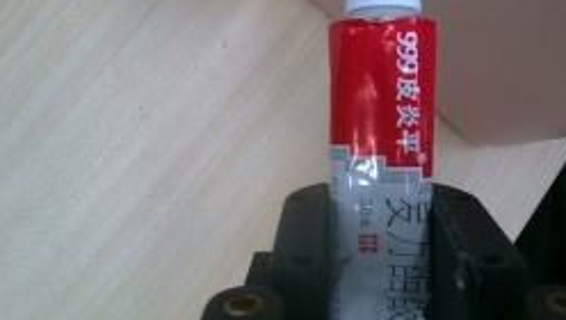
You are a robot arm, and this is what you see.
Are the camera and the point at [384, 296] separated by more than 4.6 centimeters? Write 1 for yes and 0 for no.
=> 1
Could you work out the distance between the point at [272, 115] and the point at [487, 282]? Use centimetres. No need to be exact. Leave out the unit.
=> 15
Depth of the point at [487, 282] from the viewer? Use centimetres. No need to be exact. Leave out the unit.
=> 7
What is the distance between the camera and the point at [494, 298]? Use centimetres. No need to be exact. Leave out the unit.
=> 7
